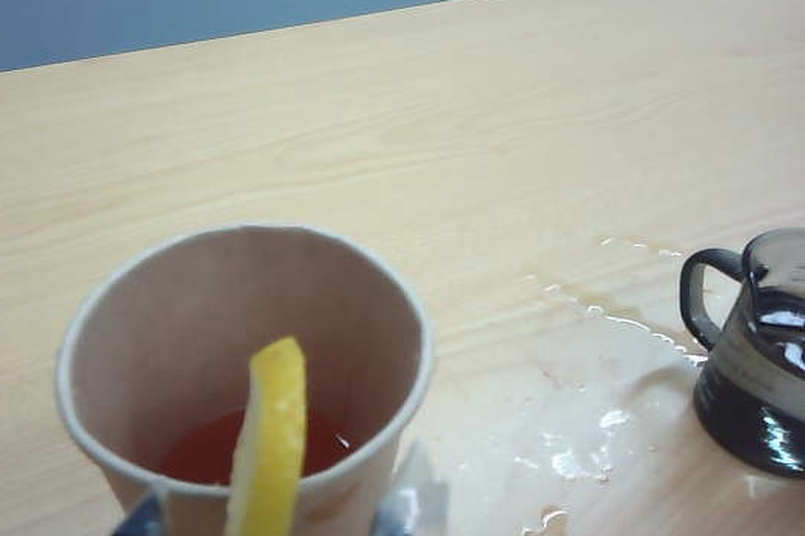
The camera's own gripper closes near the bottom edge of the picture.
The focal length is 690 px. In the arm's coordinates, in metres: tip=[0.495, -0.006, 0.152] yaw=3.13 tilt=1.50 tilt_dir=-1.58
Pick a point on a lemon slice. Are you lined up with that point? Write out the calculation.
Lemon slice: at (262, 477)
Spot straight below the gripper: (264, 525)
Gap right in the image ≈ 0.001 m
Gap up in the image ≈ -0.001 m
Image right, in the arm's axes = (cos(yaw), sin(yaw)) = (cos(3.13), sin(3.13)) = (-1.000, 0.012)
Image up, in the arm's axes = (-sin(yaw), cos(yaw)) = (-0.012, -1.000)
Move = gap right × image right + gap up × image up = 0.001 × (-1.000, 0.012) + (-0.001) × (-0.012, -1.000) = (-0.001, 0.001) m
New position = tip + move = (0.495, -0.006) + (-0.001, 0.001) = (0.494, -0.005) m
Distance to move = √((-0.001)² + 0.001²) = 0.001 m
Lined up (within 0.02 m)? 0.001 < 0.02, so yes
